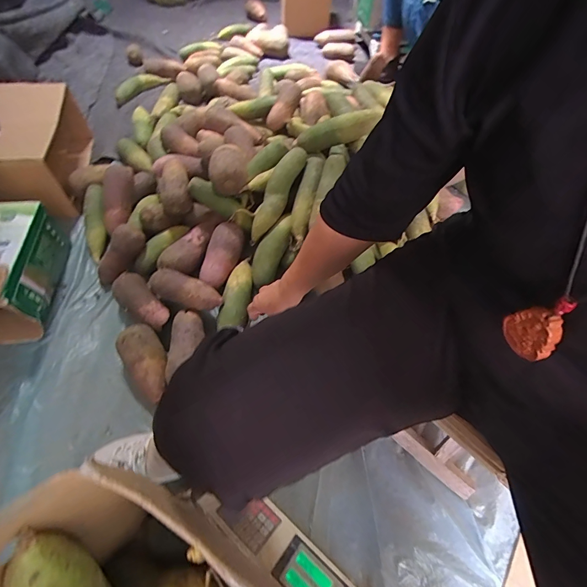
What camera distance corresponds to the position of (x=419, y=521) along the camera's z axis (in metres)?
0.533

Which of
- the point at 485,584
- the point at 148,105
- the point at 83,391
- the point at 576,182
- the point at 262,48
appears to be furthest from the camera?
the point at 262,48

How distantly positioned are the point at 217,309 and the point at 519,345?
0.574m

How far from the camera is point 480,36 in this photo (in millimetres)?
188

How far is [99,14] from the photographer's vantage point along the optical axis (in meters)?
1.625

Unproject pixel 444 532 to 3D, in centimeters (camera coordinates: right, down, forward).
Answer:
(23.8, 37.6, 52.7)

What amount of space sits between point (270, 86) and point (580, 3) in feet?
3.787

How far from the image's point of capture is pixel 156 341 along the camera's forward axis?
2.104ft

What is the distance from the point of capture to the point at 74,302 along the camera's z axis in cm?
74.0

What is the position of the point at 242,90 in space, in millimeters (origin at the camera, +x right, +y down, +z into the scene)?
(-181, -718, 1189)

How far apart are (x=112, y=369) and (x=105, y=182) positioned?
47.1cm

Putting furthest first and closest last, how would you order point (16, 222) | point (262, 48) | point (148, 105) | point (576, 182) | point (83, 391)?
point (262, 48)
point (148, 105)
point (16, 222)
point (83, 391)
point (576, 182)

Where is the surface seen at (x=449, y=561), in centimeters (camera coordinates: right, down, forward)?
(23.4, 40.1, 50.2)

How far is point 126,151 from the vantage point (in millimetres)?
959

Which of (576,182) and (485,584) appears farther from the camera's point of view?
(485,584)

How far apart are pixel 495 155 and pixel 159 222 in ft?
2.448

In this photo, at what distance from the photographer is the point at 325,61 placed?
150.1 centimetres

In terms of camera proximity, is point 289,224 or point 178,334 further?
point 289,224

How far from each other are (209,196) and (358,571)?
75.5 cm

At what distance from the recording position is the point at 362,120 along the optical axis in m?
0.729

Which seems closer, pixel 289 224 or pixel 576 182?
pixel 576 182

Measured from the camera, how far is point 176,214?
802mm

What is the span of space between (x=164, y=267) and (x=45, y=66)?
133.9 centimetres
